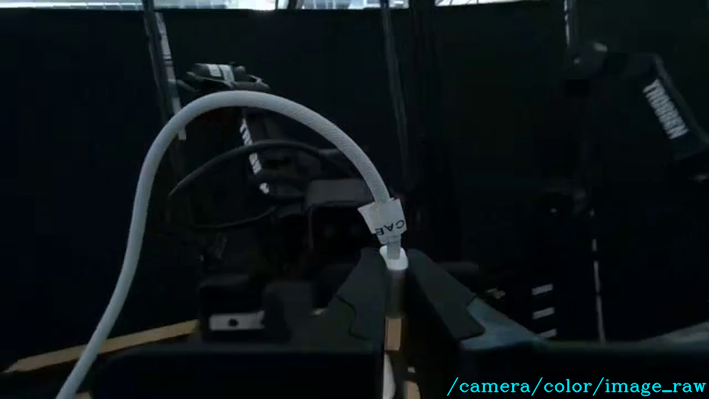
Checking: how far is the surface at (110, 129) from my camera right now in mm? 979
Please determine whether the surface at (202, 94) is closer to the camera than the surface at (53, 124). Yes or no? yes
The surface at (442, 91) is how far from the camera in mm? 630
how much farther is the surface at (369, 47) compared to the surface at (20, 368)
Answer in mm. 758
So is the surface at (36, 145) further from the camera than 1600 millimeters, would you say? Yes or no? no
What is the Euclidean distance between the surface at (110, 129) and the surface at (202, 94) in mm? 710
